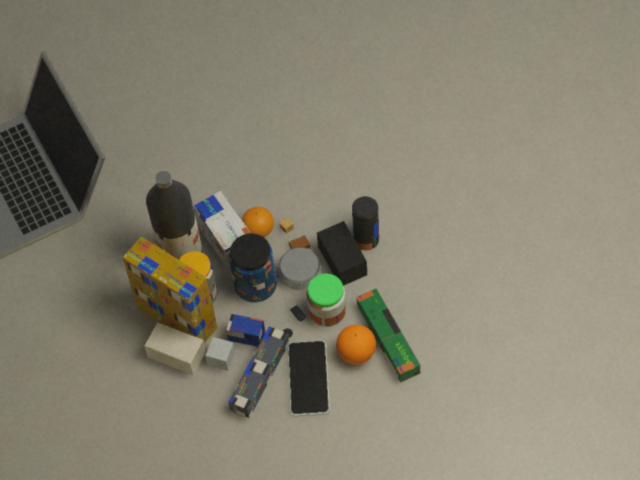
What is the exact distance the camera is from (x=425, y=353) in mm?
3345

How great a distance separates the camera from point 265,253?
130.50 inches

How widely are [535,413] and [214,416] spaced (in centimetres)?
62.4

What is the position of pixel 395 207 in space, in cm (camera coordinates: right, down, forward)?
(15.7, -6.8, 352.0)

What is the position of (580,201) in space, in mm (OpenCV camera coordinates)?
(541, -80, 3507)

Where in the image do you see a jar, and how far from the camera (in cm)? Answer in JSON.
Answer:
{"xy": [326, 300], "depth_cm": 330.8}

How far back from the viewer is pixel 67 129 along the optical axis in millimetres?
3504

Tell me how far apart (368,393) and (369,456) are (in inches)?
5.24

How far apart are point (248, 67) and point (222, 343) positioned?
70.5 centimetres

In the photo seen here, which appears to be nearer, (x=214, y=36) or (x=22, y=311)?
(x=22, y=311)

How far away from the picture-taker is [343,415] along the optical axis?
10.779ft

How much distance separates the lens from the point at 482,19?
3.76m

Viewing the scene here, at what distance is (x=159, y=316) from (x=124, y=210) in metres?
0.29

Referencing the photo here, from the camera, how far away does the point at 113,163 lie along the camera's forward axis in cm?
361.0

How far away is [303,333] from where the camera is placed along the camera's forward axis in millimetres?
3381

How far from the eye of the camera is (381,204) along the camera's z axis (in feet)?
11.57

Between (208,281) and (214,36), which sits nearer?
(208,281)

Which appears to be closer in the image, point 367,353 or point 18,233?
point 367,353

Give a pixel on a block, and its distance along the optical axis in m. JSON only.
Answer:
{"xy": [220, 353], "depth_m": 3.318}
